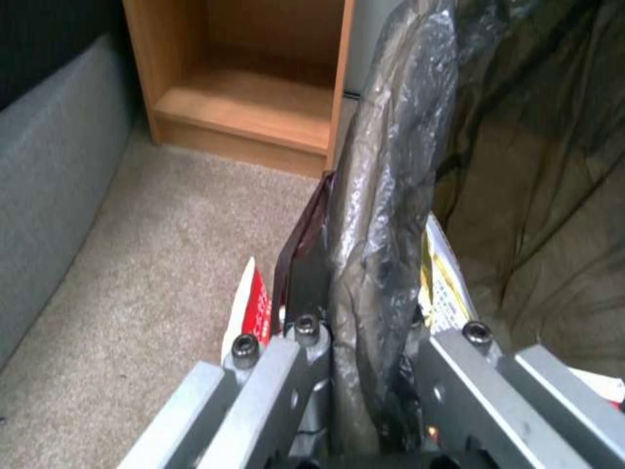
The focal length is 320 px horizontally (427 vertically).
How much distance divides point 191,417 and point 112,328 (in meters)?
0.47

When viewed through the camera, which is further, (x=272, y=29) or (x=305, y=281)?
(x=272, y=29)

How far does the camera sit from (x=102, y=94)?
1.876 ft

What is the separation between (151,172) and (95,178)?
105 mm

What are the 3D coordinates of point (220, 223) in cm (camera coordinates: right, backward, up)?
(-17.0, -59.6, 1.9)

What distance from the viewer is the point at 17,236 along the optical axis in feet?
1.36

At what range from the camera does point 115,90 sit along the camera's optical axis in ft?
2.02

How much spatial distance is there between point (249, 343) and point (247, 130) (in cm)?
60.0

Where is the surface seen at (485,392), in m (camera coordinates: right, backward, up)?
(0.040, -0.072, -0.027)

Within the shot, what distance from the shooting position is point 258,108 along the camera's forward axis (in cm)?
70.4

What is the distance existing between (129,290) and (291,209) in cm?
30.5

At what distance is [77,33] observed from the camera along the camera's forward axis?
0.49 m

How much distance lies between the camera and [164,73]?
2.209ft

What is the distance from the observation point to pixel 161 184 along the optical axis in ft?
2.09

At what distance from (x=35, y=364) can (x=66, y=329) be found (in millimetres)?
46

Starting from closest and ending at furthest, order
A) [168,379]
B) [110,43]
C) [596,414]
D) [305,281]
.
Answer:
[596,414] < [305,281] < [168,379] < [110,43]

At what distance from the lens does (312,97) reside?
0.76 m

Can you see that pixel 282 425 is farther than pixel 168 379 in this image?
No

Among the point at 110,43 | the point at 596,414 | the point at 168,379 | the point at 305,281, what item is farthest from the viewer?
the point at 110,43

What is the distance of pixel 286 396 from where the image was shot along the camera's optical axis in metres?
0.08

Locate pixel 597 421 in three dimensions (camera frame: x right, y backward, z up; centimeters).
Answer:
(6.0, -6.5, -2.9)

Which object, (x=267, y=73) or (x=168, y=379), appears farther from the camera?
(x=267, y=73)

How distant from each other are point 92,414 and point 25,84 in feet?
1.13
